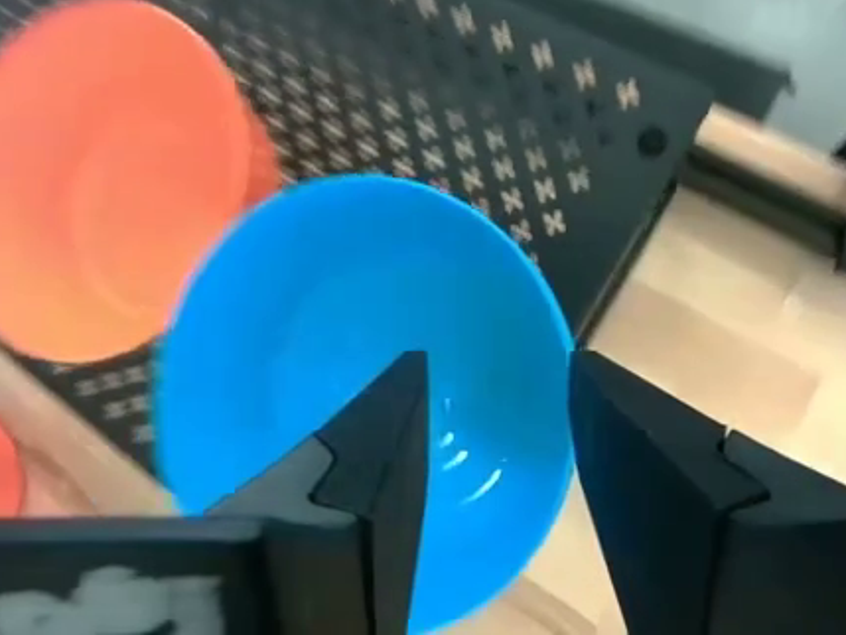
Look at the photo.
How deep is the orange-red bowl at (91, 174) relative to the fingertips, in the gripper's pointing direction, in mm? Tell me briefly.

155 millimeters in the pointing direction.

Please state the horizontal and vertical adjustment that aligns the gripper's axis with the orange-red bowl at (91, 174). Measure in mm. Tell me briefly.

That's 154 millimeters left and 5 millimeters up.

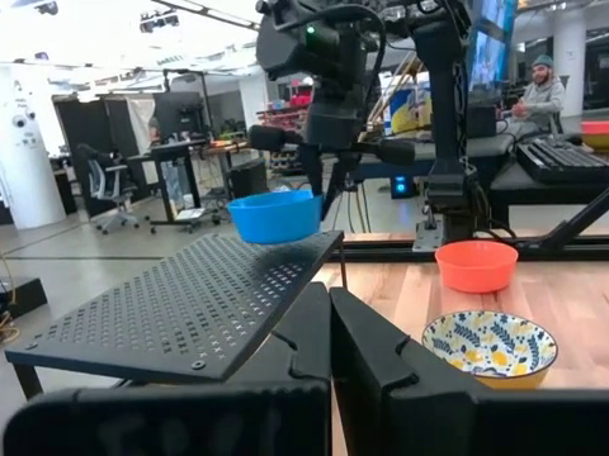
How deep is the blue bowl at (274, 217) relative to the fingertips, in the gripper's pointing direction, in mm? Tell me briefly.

367 millimeters in the pointing direction.

